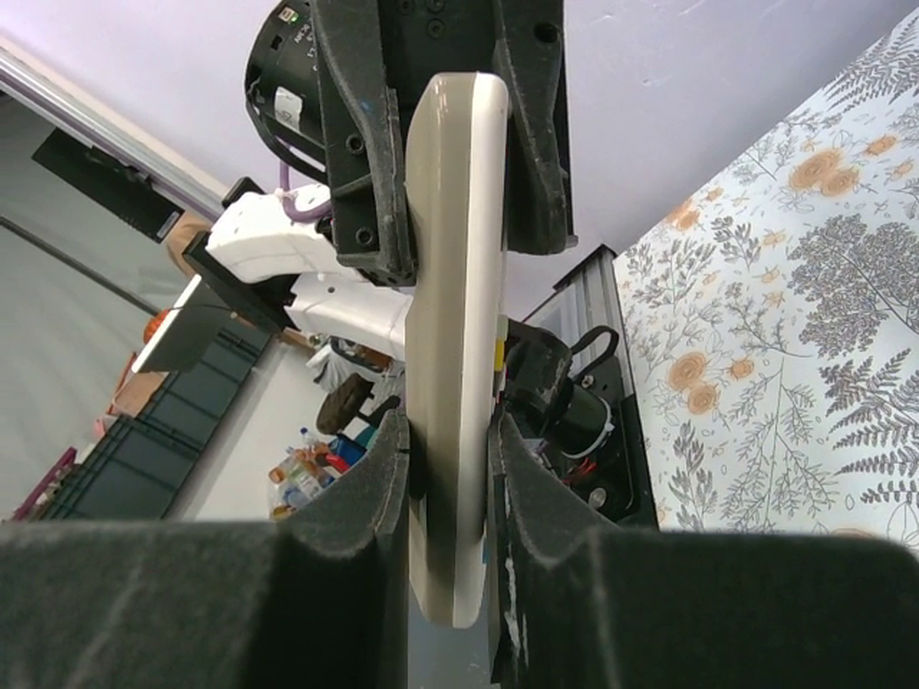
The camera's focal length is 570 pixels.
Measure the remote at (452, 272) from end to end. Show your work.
Physical span ~ 11.9 cm
Edges: (443, 623), (458, 73)
Span in the image = sqrt((458 - 443)**2 + (623 - 73)**2) = 550 px
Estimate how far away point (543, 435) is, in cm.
51.5
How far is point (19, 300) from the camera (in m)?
2.389
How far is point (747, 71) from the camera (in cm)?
59.7
